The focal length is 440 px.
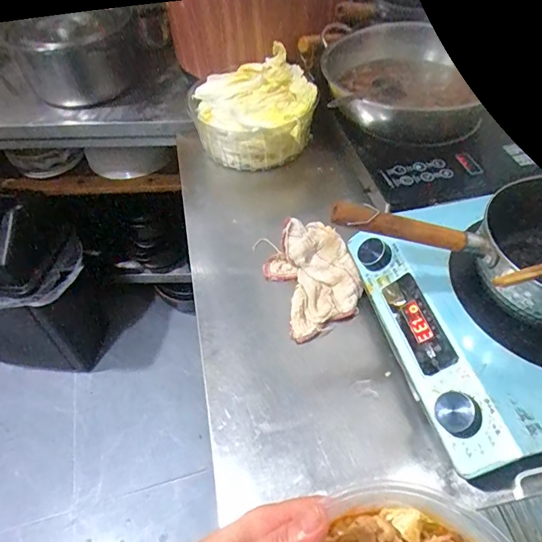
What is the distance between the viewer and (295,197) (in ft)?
2.570

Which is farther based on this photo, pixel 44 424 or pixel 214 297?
pixel 44 424

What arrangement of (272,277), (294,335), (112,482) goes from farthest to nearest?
(112,482) > (272,277) > (294,335)

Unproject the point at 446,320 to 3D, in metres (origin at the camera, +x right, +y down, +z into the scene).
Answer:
(0.198, 0.056, 0.502)

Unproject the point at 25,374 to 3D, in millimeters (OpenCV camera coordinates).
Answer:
(-873, 370, 1580)

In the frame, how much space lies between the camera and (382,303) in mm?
549

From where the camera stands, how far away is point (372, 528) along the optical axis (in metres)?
0.265

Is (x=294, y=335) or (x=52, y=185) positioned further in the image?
(x=52, y=185)

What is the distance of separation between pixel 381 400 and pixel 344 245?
21.4 centimetres

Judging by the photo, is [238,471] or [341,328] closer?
[238,471]

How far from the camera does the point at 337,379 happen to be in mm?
526

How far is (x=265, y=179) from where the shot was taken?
0.772 metres

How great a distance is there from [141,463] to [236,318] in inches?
38.62

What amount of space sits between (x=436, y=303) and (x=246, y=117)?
426 mm

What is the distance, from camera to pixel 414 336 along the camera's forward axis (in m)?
0.508

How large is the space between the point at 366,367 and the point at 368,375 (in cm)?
1.0

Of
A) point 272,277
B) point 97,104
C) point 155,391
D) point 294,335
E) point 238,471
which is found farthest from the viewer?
point 155,391

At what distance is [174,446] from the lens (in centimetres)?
134.2

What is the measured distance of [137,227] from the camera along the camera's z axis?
151.1cm

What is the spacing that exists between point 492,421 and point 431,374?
72mm

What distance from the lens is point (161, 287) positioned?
5.244 feet

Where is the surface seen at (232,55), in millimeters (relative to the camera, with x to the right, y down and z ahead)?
(-78, -431, 887)

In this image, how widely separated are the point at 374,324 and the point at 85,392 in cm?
127.3
